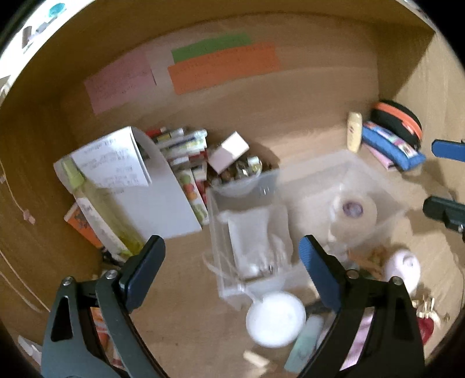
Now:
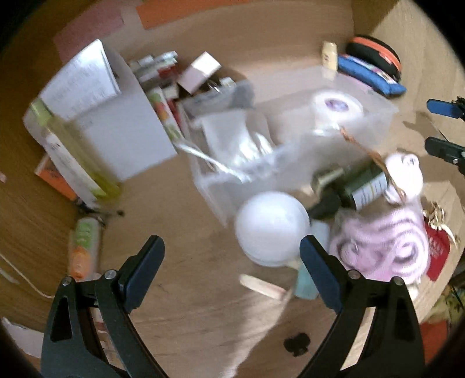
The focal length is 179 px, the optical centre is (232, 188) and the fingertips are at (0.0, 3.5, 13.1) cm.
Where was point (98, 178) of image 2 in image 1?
[124, 236]
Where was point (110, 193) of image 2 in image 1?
[133, 251]
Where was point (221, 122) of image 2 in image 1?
[245, 223]
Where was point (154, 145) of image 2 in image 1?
[181, 220]
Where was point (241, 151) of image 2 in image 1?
[260, 256]
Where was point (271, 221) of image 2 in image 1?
[275, 317]
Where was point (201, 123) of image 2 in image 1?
[227, 221]
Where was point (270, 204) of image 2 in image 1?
[276, 304]
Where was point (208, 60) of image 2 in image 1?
[237, 141]
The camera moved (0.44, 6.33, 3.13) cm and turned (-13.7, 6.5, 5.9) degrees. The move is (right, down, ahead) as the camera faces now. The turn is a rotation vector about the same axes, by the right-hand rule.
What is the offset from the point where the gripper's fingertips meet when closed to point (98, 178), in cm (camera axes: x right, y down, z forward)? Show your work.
Match in image 1: (124, 236)
Lens distortion: too large to triangulate
Depth ≈ 22.6 cm
Right of the camera ≈ -21.2 cm
Down from the camera ≈ -1.5 cm
Offset = (right, down, depth) - fingertips = (-21.2, -1.5, 22.6) - (0.0, 3.5, 13.1) = (-21.2, -5.0, 9.5) cm
Between the fingers? no
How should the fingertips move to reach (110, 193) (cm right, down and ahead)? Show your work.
Match in image 1: (133, 251)
Lens distortion: too large to triangulate
Depth ≈ 24.5 cm
Right of the camera ≈ -20.2 cm
Down from the camera ≈ 0.9 cm
Offset = (right, down, depth) - fingertips = (-20.2, 0.9, 24.5) - (0.0, 3.5, 13.1) = (-20.2, -2.6, 11.4) cm
Between the fingers? no
